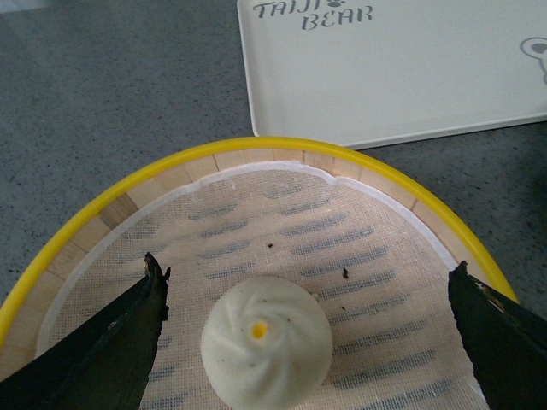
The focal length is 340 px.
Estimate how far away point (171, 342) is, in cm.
16.8
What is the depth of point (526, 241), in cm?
21.1
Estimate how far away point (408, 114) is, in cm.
28.0
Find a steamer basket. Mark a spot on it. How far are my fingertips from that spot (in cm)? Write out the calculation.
Where the fingertips would meet: at (302, 282), depth ~ 10.2 cm
Steamer basket: at (219, 209), depth ~ 20.5 cm
Forward = object depth - fingertip depth = 20.5 - 10.2 = 10.3 cm
Right of the fingertips ~ -4.1 cm
Down from the fingertips ~ -2.2 cm
Straight-line distance = sqrt(forward**2 + right**2 + down**2) = sqrt(10.3**2 + (-4.1)**2 + (-2.2)**2) = 11.3 cm
